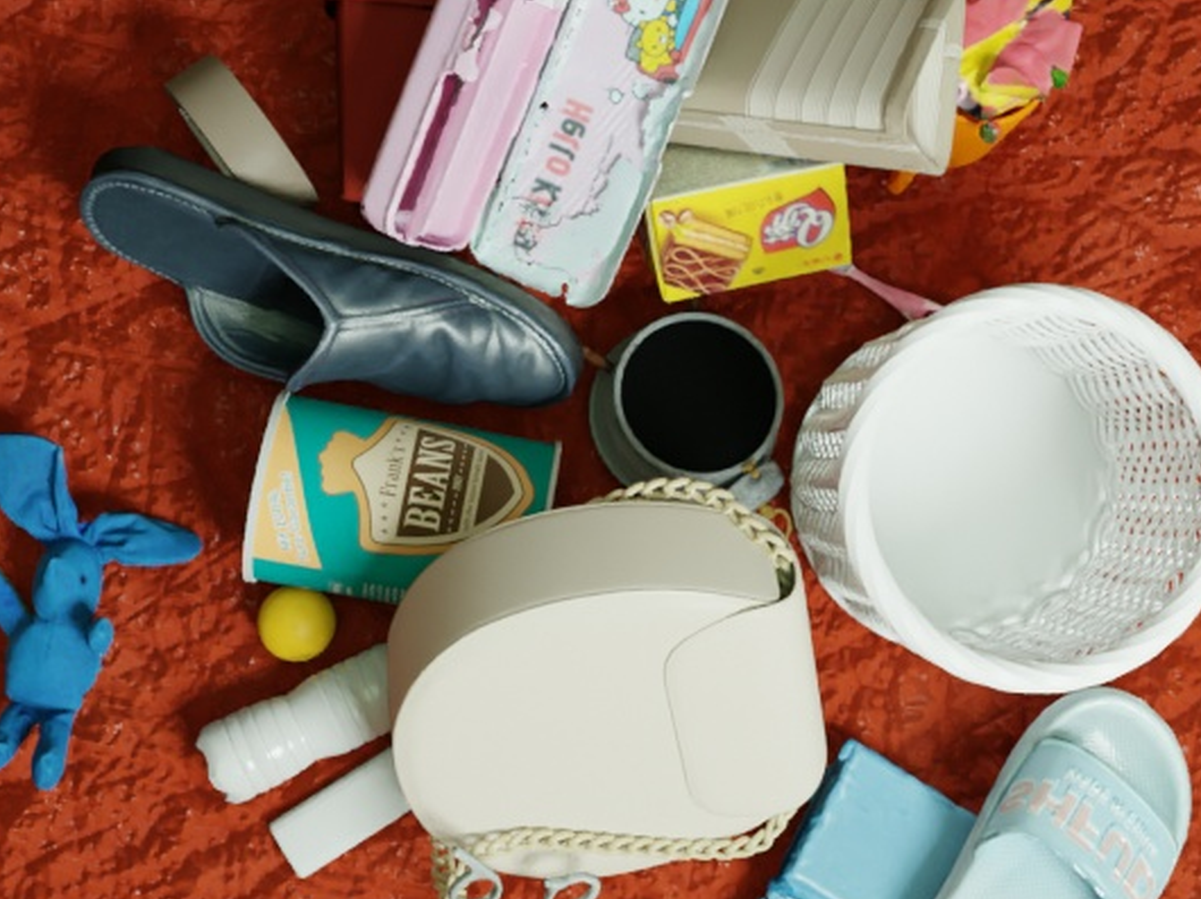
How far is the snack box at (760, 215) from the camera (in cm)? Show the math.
Edge pixels: (644, 225), (850, 225)
Actual size across the view ≈ 11.0 cm
Apparent size = 850 - 644 = 206 px
Focal length ≈ 2080 px
Depth = focal length * actual size / apparent size = 2080 * 11.0 / 206 = 111.1 cm
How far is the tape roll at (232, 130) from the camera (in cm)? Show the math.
Edge pixels: (200, 57), (302, 206)
Actual size across the view ≈ 9.4 cm
Apparent size = sqrt((302 - 200)^2 + (206 - 57)^2) = 181 px
Depth = focal length * actual size / apparent size = 2080 * 9.4 / 181 = 108.0 cm
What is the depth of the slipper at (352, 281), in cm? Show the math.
Edge pixels: (79, 208), (575, 389)
Actual size across the view ≈ 26.6 cm
Apparent size = sqrt((575 - 79)^2 + (389 - 208)^2) = 528 px
Depth = focal length * actual size / apparent size = 2080 * 26.6 / 528 = 104.8 cm
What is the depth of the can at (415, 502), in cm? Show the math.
Edge pixels: (259, 449), (553, 503)
Actual size across the view ≈ 15.3 cm
Apparent size = sqrt((553 - 259)^2 + (503 - 449)^2) = 299 px
Depth = focal length * actual size / apparent size = 2080 * 15.3 / 299 = 106.4 cm
